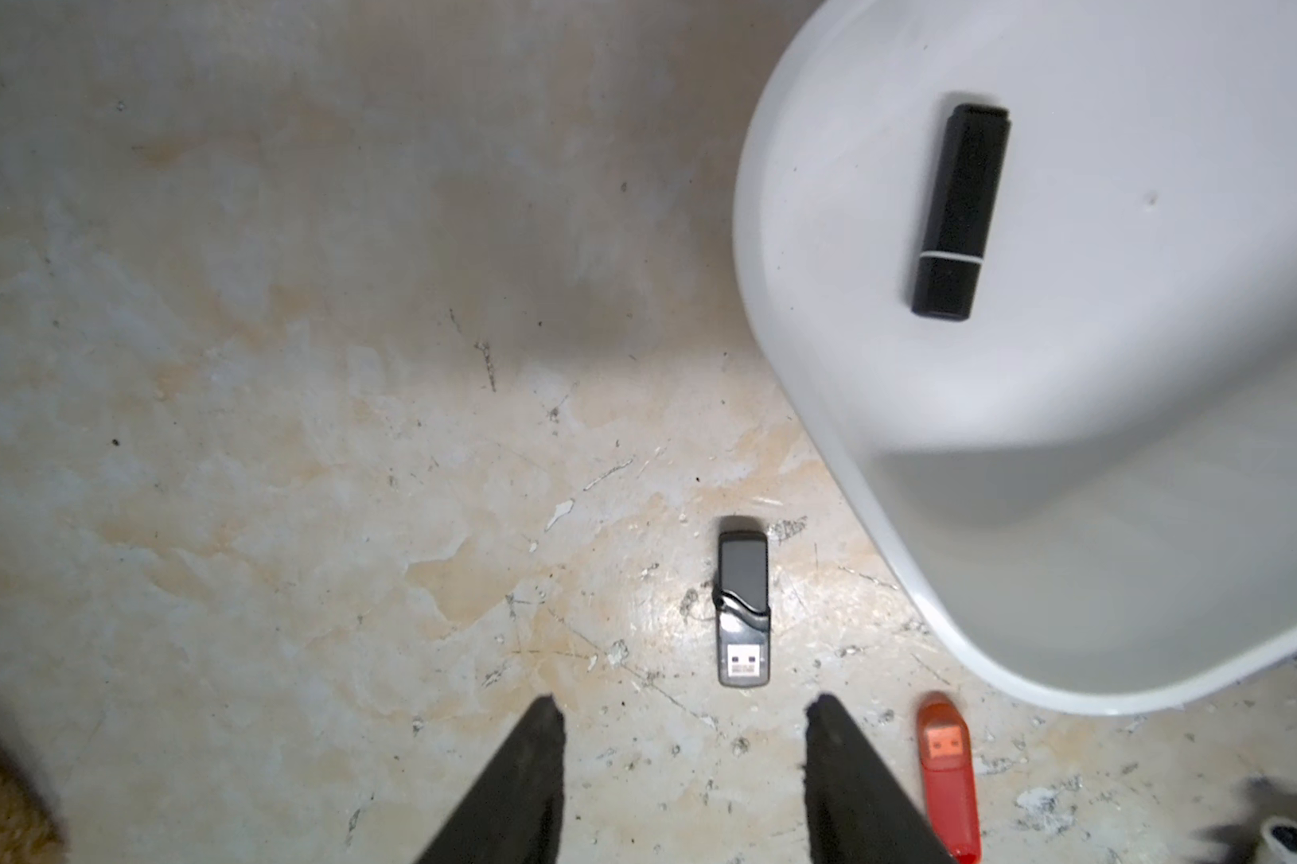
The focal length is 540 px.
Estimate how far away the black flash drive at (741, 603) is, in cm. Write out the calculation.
Actual size: about 5.5 cm
Edges: (739, 531), (744, 686)
Size in pixels = sqrt((744 - 739)^2 + (686 - 531)^2) = 155 px
Depth = focal length * actual size / size in pixels = 540 * 5.5 / 155 = 19.2 cm
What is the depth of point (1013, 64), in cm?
15.8
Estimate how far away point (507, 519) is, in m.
0.19
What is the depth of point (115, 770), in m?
0.22
